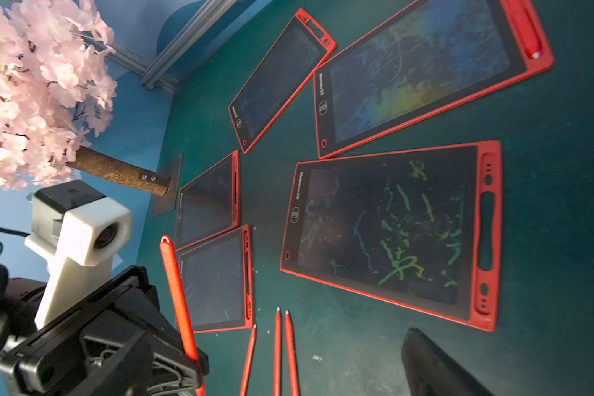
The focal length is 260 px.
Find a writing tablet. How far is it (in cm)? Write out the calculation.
Pixel: (389, 218)
Edge pixels: (286, 225), (499, 236)
Size in the image = √((499 - 286)² + (236 - 225)²) = 213 px
Actual size ≈ 22.3 cm
Distance from the camera = focal length × actual size / size in the image = 260 × 22.3 / 213 = 27.2 cm
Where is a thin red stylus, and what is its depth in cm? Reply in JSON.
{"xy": [277, 323], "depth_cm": 33.4}
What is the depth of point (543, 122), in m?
0.20
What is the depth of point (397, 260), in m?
0.25
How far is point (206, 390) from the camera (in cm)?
40.2
